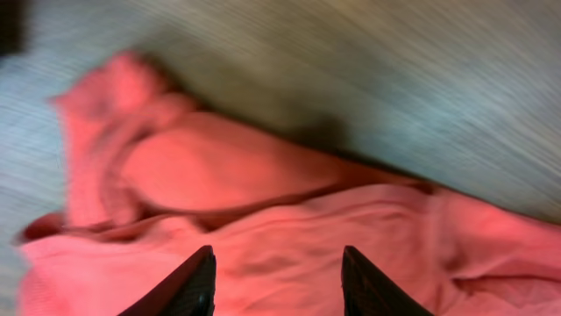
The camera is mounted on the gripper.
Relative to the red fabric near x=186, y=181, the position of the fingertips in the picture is lower.
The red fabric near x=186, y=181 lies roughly 7.5 centimeters from the fingertips.
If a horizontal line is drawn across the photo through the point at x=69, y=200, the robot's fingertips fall below it.
